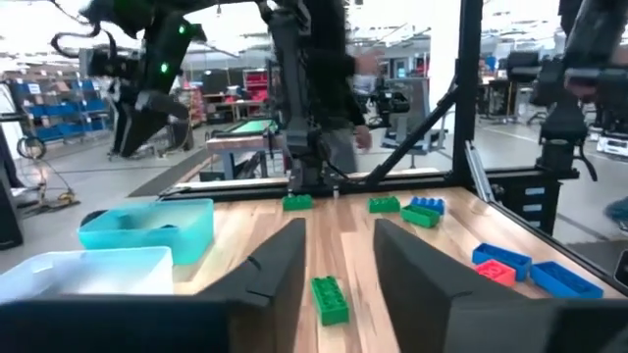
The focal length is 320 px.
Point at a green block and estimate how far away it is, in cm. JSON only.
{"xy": [332, 307], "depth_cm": 34.9}
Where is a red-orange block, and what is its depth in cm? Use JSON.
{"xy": [492, 269], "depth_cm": 39.1}
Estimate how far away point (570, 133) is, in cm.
70.2
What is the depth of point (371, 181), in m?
0.759
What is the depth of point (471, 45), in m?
0.664
